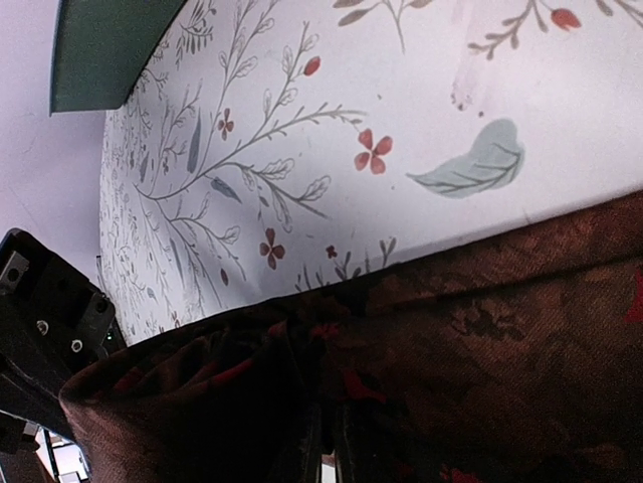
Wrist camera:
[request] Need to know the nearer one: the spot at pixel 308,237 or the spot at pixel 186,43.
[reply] spot at pixel 308,237
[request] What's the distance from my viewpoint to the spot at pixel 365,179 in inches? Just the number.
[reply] 3.5
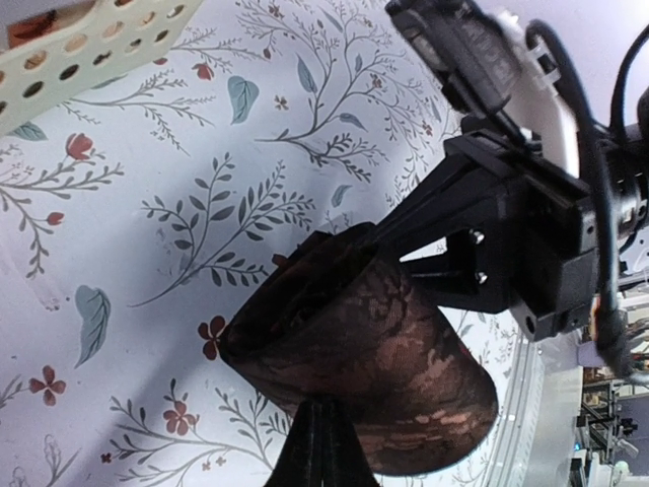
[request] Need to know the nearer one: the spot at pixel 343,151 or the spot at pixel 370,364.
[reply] spot at pixel 370,364
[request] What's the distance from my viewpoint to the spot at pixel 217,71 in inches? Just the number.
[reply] 6.4
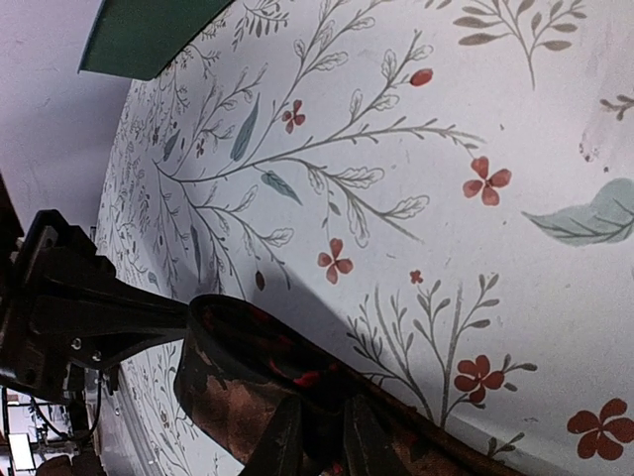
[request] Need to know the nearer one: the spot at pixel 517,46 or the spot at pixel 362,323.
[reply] spot at pixel 517,46
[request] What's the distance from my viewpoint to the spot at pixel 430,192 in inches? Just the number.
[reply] 3.5
